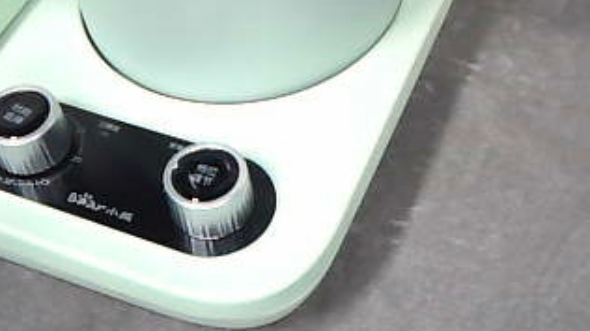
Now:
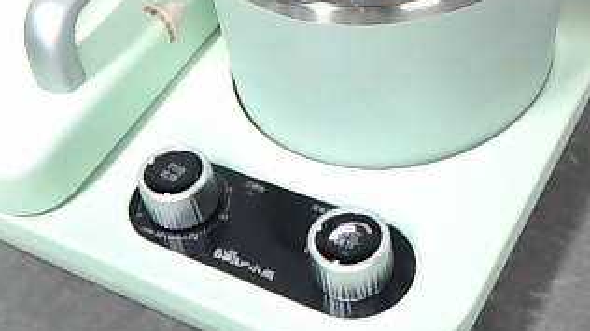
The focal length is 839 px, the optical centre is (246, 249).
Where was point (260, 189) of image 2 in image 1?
[114, 129]
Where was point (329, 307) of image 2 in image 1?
[191, 247]
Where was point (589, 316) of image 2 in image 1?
[447, 241]
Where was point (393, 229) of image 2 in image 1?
[251, 163]
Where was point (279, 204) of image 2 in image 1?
[133, 143]
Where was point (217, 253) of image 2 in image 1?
[71, 197]
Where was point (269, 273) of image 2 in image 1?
[128, 216]
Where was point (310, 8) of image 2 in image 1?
out of view
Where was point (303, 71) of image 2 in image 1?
[149, 1]
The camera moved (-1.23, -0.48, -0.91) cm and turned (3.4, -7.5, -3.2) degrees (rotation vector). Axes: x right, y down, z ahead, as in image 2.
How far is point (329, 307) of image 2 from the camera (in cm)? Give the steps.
Match in image 1: (191, 247)
Lens distortion: small
With the camera's turn undone = (191, 247) rotated by (-3.4, 7.5, 3.2) degrees = (300, 297)
Disparity in x = 300 - 329 = -29 px
Pixels from centre = 300 - 246 = 54 px
Depth = (focal length * move right - pixels from centre * move ahead) / disparity = (839 * (-1.23) - 54 * (-0.91)) / (-29) = (-1031.97 - (-49.14)) / (-29) = -982.83 / (-29) = 33.9 cm
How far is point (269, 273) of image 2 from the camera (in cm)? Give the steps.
Match in image 1: (128, 216)
Lens distortion: small
With the camera's turn undone = (128, 216) rotated by (-3.4, 7.5, 3.2) degrees = (239, 263)
Disparity in x = 239 - 269 = -30 px
Pixels from centre = 239 - 246 = -7 px
Depth = (focal length * move right - pixels from centre * move ahead) / disparity = (839 * (-1.23) - (-7) * (-0.91)) / (-30) = (-1031.97 - 6.37) / (-30) = -1038.34 / (-30) = 34.6 cm
